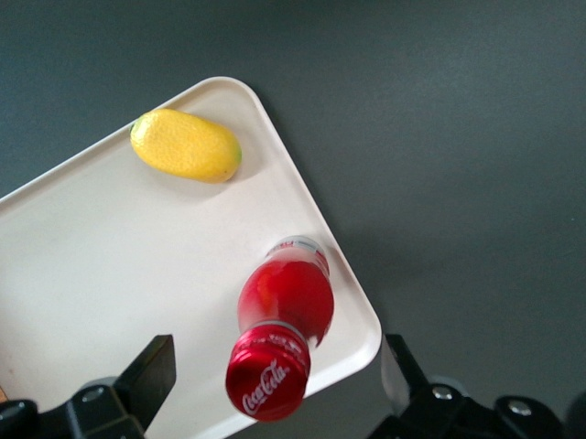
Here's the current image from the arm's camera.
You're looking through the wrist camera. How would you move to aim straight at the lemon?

left: 7.1 centimetres and up: 9.3 centimetres

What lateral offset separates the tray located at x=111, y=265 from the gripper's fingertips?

left: 15.0 centimetres

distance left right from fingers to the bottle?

right: 0.6 centimetres

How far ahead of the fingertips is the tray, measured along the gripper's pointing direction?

14.6 centimetres

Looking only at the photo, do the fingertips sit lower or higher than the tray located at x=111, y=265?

lower

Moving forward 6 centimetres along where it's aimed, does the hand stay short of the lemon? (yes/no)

yes

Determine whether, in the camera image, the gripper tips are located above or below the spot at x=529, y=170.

below

